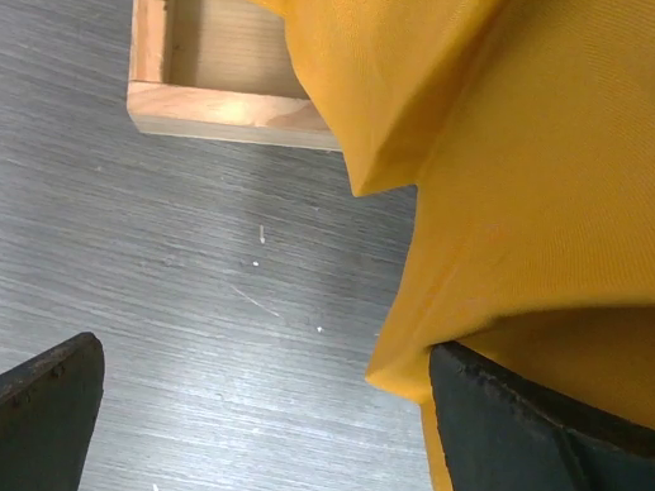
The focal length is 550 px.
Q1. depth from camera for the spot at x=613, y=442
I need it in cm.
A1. It's about 7.7 centimeters away.

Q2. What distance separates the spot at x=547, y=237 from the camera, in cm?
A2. Around 11.2 centimeters.

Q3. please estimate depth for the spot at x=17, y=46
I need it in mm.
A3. About 288 millimeters from the camera.

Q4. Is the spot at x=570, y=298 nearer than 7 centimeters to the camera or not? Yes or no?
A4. No

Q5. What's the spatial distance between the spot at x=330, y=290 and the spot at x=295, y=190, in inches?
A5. They're about 2.5 inches apart.

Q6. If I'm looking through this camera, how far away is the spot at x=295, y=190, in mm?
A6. Roughly 325 millimeters.

